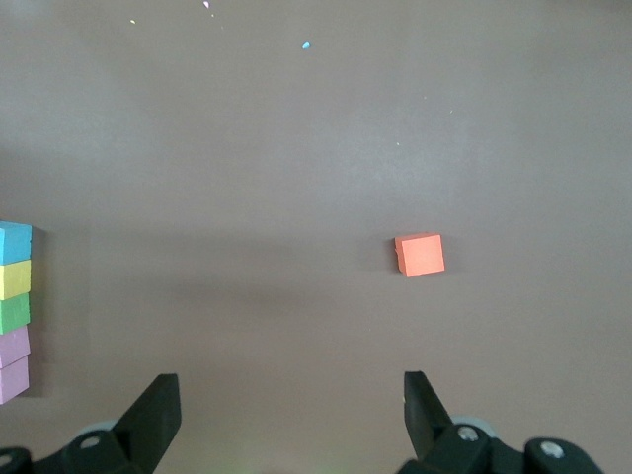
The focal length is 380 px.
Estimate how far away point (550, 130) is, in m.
0.64
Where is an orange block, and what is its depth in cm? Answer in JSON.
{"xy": [420, 251], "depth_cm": 60.6}
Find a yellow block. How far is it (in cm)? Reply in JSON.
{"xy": [16, 274], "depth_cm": 65.0}
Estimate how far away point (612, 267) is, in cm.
66.1
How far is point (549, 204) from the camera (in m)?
0.65
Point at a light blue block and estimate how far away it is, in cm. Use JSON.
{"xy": [16, 234], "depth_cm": 64.1}
